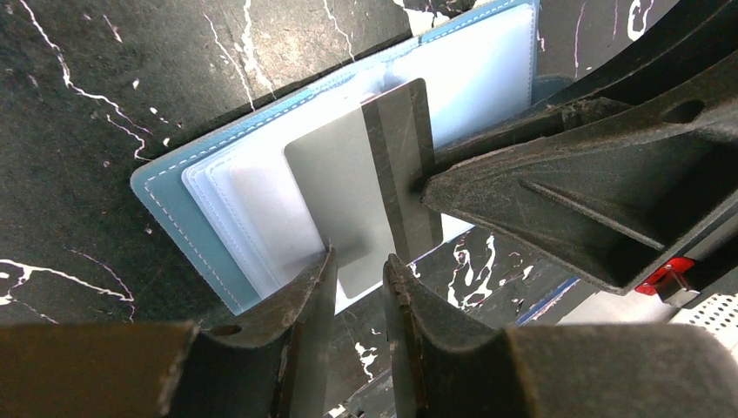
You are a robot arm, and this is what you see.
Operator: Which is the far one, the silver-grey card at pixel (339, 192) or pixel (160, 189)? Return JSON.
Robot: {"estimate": "silver-grey card at pixel (339, 192)"}
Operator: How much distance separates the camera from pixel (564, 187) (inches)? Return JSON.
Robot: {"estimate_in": 5.0}
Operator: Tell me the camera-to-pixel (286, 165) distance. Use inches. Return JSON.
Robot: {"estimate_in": 4.8}
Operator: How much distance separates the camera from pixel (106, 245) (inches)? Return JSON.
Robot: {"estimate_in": 4.4}
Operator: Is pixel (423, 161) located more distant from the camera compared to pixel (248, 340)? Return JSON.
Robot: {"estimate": true}
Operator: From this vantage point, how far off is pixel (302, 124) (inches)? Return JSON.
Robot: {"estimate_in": 4.7}
